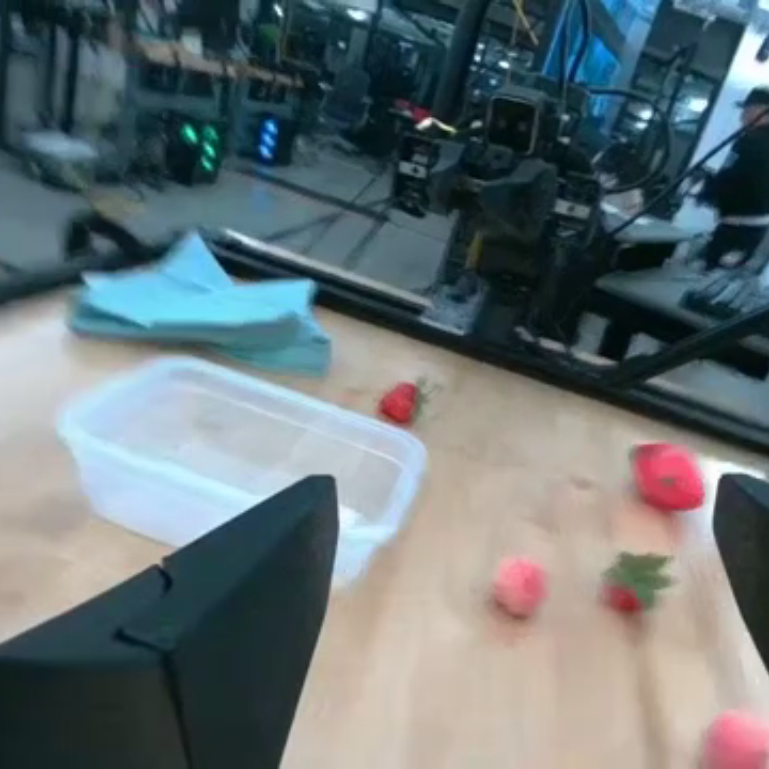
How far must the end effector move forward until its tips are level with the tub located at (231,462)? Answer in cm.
29.1

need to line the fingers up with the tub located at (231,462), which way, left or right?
left

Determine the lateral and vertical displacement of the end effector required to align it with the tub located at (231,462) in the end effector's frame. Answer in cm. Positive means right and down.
(-16.0, 13.3)

